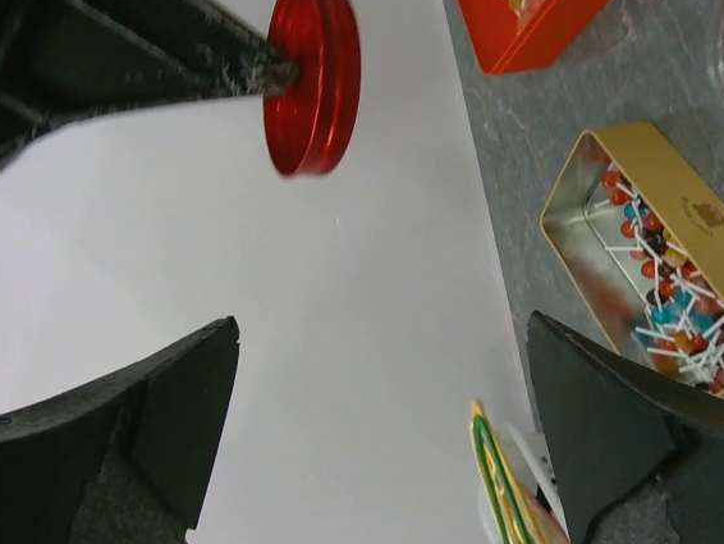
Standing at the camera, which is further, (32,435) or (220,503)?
(220,503)

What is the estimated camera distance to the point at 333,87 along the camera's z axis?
141 millimetres

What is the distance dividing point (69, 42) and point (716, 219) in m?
0.347

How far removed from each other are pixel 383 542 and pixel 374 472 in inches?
3.74

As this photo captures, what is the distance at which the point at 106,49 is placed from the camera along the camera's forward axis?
16.6cm

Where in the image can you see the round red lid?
[311,74]

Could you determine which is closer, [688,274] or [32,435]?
[32,435]

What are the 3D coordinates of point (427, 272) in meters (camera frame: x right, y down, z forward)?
(0.087, 0.000, 0.659)

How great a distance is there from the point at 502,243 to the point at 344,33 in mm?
530

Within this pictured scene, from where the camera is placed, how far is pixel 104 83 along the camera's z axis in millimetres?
172

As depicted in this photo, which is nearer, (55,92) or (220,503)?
(55,92)

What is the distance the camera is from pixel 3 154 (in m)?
0.168

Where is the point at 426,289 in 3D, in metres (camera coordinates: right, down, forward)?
(0.086, 0.023, 0.660)

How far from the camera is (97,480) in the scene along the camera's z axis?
0.079 metres

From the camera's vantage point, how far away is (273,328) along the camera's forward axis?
0.632 m

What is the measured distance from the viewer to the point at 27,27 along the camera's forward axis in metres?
0.154

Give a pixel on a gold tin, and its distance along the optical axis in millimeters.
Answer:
[663,260], 355 millimeters

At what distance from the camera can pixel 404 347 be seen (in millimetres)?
658

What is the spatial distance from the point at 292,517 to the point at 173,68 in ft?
1.990
